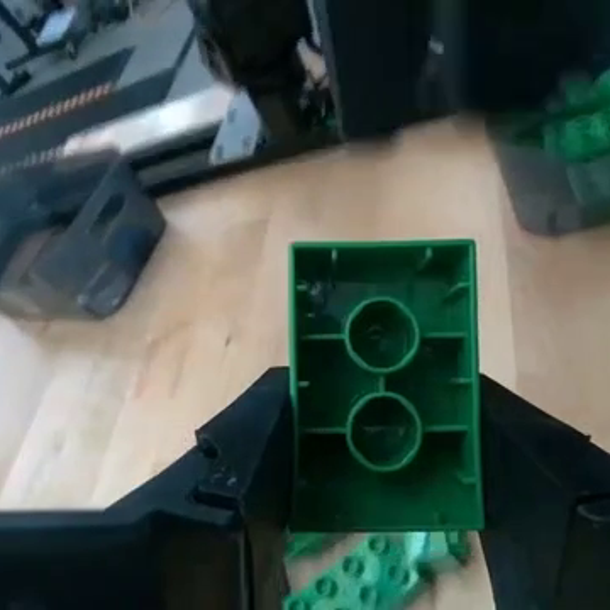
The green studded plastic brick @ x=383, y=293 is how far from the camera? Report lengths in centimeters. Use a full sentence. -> The camera is separated from the green studded plastic brick @ x=383, y=293 by 9.6cm.
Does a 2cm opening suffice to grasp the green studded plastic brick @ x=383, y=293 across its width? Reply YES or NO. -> NO.
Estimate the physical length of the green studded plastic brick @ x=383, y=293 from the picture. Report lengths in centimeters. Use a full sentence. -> The real-world length of the green studded plastic brick @ x=383, y=293 comes to approximately 4.6cm.
